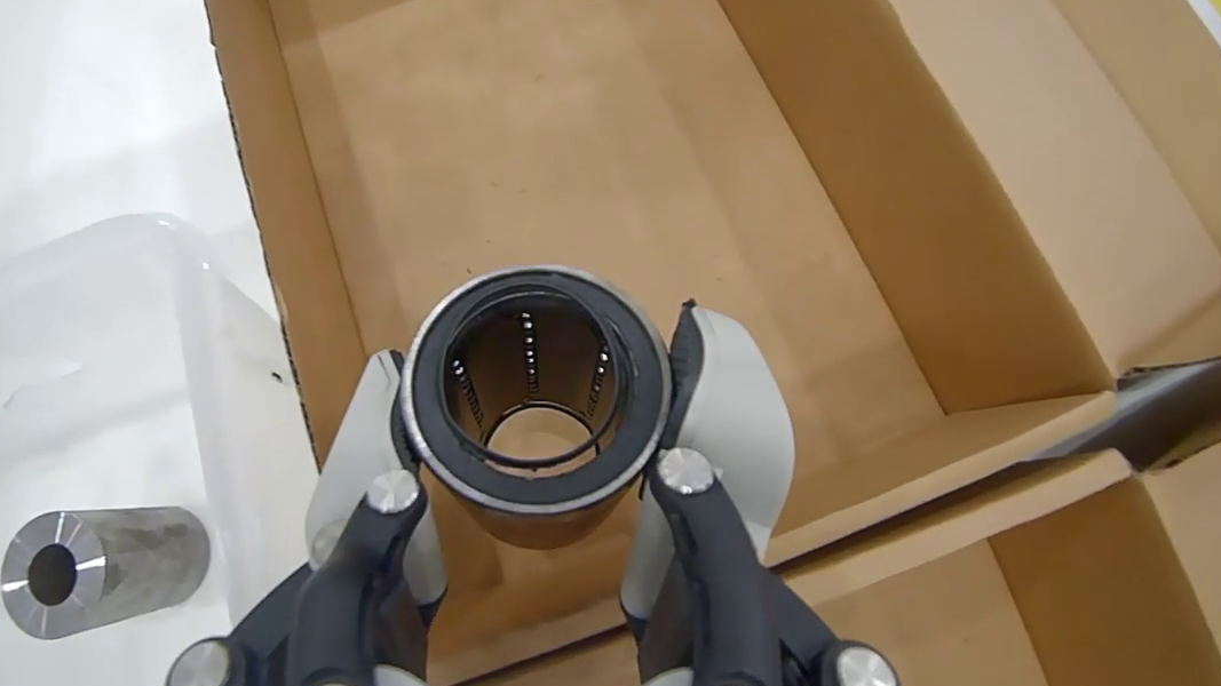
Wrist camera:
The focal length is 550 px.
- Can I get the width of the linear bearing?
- Around 5.2 centimeters.
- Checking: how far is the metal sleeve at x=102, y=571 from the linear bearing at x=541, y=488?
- Around 14.8 centimeters.
